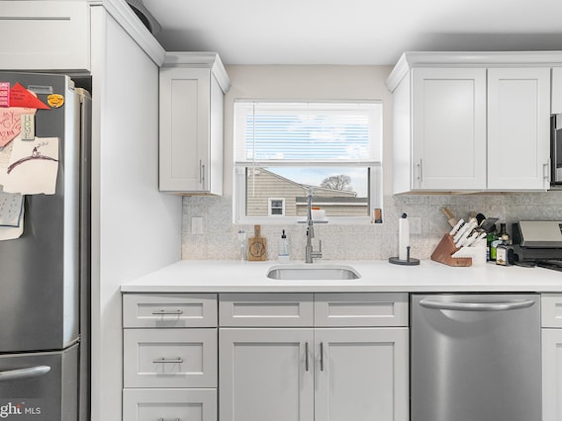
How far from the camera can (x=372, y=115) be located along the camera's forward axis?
7.92ft

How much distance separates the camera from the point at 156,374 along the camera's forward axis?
157 cm

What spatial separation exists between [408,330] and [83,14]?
1.94m

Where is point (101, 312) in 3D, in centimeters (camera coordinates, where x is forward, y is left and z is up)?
(141, 73, -42)

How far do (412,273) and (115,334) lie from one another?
58.9 inches

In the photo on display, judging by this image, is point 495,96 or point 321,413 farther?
point 495,96

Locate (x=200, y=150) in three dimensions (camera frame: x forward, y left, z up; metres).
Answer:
(2.00, 0.47, 0.35)

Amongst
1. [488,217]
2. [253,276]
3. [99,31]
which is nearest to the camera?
[99,31]

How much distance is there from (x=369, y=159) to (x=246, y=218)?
980 millimetres

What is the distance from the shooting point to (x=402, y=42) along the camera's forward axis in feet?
6.76

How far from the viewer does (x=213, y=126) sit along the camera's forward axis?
2086 millimetres

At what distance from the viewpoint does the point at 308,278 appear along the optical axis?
2.23m

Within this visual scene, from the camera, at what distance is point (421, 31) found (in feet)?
6.36

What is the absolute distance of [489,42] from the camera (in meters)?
2.07

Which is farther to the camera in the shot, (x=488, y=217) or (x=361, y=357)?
(x=488, y=217)

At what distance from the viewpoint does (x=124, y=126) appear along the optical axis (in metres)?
1.59

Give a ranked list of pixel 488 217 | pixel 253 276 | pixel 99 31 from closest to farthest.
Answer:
pixel 99 31, pixel 253 276, pixel 488 217

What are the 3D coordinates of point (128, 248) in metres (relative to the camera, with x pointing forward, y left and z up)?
(1.63, 0.72, -0.18)

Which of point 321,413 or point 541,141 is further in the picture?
point 541,141

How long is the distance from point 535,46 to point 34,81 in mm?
2729

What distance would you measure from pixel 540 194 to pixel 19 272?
293 centimetres

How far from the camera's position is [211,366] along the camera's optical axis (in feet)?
5.15

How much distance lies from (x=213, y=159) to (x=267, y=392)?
132 cm
